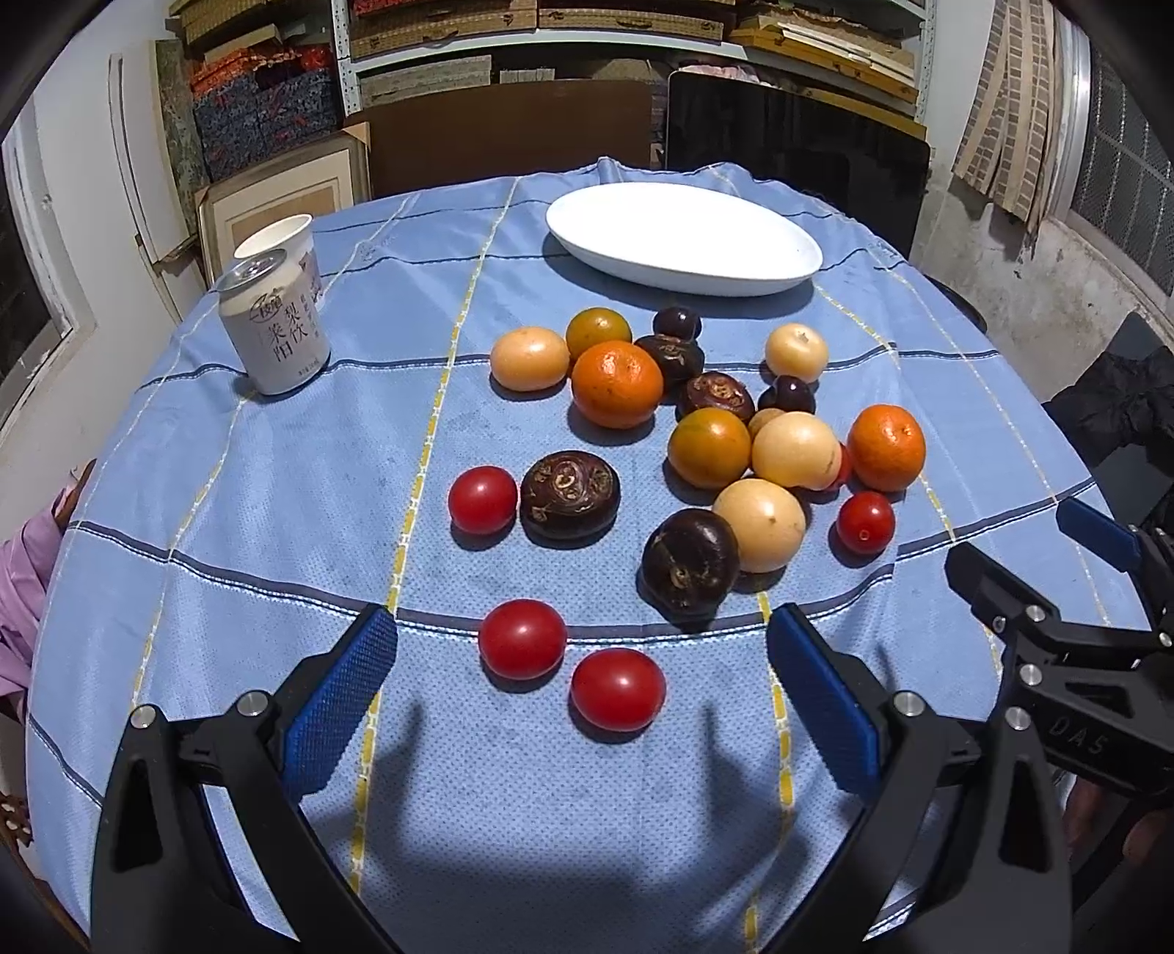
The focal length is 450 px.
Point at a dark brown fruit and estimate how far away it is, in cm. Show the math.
Location: (572, 488)
Opposite edges: (520, 495), (619, 495)
Apparent size = 619 - 520 = 99 px
Real size ≈ 4.2 cm
Distance from the camera = focal length * real size / apparent size = 450 * 4.2 / 99 = 19.1 cm
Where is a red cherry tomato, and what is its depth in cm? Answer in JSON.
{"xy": [617, 687], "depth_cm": 13.4}
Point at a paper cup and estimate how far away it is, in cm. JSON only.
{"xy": [291, 233], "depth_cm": 26.1}
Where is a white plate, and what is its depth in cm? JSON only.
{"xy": [690, 240], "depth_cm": 39.2}
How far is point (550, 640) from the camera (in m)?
0.151
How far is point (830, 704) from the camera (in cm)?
7.1
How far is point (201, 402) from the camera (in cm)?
25.9
